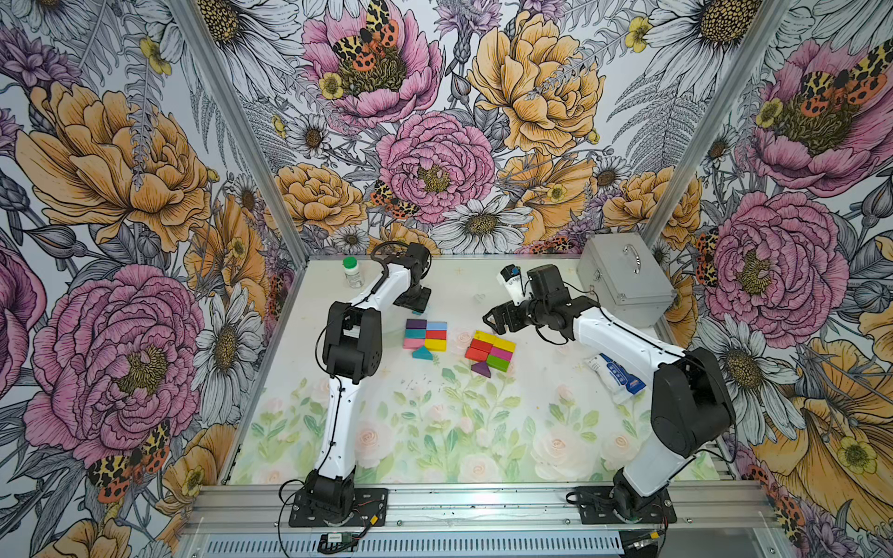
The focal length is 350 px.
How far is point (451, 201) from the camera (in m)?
1.102
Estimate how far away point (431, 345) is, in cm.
100.4
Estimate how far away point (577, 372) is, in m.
0.969
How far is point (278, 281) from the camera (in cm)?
113.7
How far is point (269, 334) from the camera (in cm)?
107.4
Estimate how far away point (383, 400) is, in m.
0.916
